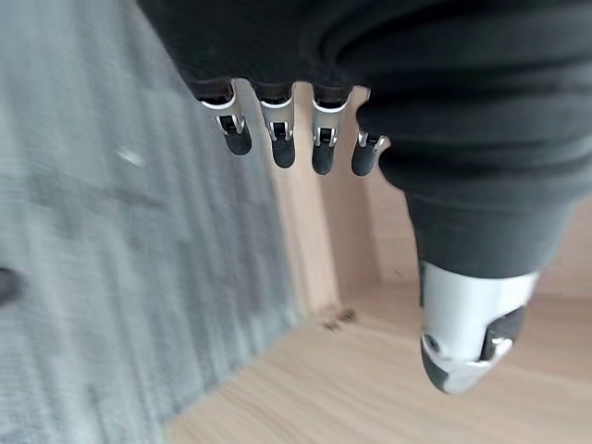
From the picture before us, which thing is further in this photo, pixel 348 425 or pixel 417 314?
pixel 417 314

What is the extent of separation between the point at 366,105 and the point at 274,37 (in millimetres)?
25

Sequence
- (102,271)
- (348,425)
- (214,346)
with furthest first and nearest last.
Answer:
1. (214,346)
2. (102,271)
3. (348,425)

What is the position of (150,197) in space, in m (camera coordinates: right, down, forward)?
(-0.306, -0.082, 0.576)

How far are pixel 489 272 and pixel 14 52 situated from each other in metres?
0.706

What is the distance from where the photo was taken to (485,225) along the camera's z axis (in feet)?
0.175

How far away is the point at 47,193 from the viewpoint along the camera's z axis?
0.474 m

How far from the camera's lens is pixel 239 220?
0.704 metres

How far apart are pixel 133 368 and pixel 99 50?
0.595m

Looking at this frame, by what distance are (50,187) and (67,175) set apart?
0.104 ft

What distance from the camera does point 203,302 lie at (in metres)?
0.638

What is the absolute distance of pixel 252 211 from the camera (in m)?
0.731

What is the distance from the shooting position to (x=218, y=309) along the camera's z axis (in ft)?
2.166

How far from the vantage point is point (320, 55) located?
0.063 m

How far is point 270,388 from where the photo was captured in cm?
54.8

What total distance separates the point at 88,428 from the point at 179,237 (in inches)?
14.48

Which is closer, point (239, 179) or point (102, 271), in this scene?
point (102, 271)

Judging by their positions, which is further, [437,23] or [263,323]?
[263,323]

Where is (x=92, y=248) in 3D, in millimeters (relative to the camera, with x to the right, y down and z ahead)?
(-373, 17, 511)

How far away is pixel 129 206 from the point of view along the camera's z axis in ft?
1.809

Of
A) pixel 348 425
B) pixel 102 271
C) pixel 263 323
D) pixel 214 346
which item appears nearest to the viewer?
pixel 348 425

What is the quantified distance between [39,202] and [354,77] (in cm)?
59.9

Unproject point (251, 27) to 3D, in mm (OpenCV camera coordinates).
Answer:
(-11, -45, 62)
